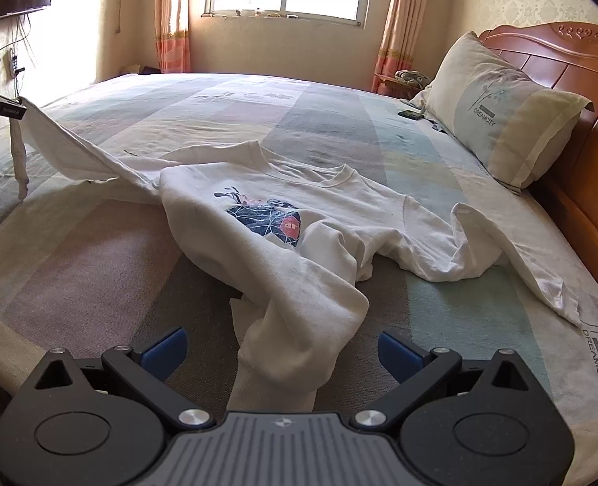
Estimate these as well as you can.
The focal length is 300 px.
Could you work out the distance between the pastel patchwork sheet @ 93,267 and the white cotton sweatshirt @ 294,227?
a: 110 millimeters
b: 223 millimeters
c: 156 millimeters
d: 317 millimeters
Answer: b: 223 millimeters
Could you work out the distance between the point at 254,349 and the point at 342,383?
a: 40 millimeters
b: 84 millimeters
Answer: b: 84 millimeters
Could you work out the distance between the point at 429,68 and the point at 146,426?
a: 2813 millimeters
b: 5264 millimeters
Answer: a: 2813 millimeters
